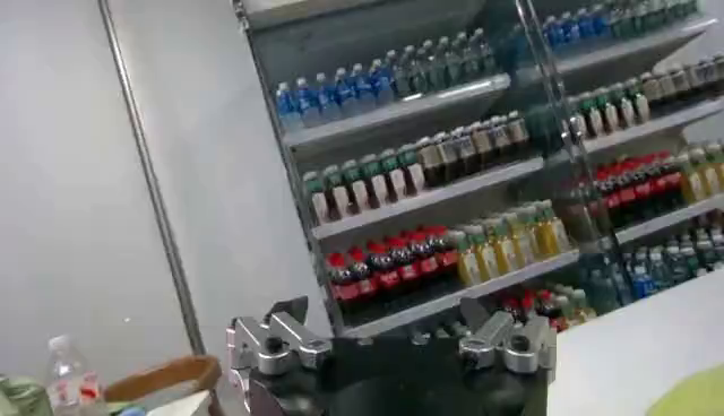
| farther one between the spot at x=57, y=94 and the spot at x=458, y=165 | the spot at x=57, y=94 |
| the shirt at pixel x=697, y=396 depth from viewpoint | 0.34m |
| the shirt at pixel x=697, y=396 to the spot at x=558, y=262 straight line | 1.05m |
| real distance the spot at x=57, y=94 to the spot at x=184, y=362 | 1.40m |
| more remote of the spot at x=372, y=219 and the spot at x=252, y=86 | the spot at x=252, y=86 |
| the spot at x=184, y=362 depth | 1.47m |
